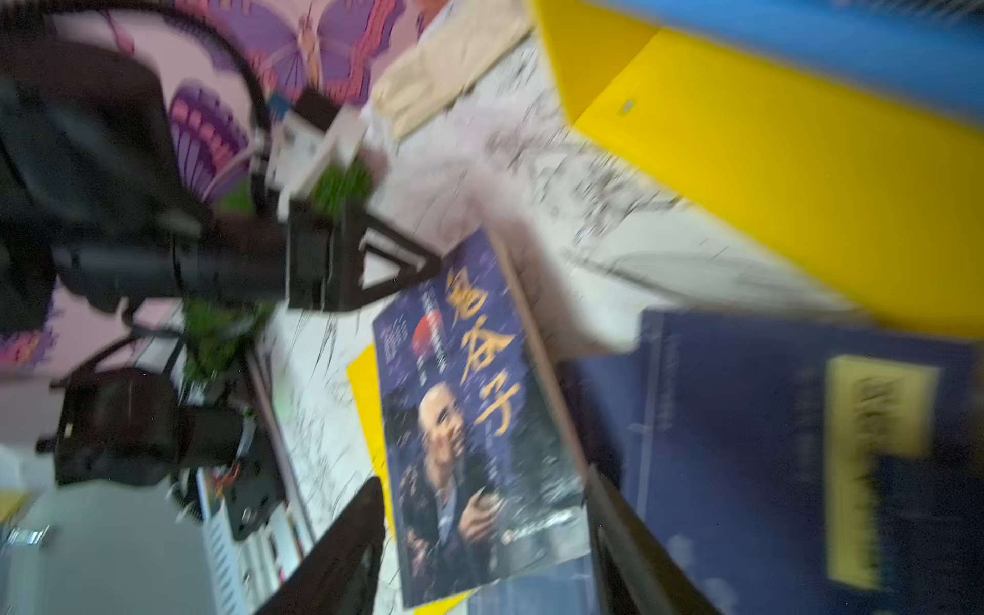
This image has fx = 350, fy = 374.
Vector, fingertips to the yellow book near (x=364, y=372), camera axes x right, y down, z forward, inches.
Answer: (-4.5, 0.6, 9.5)
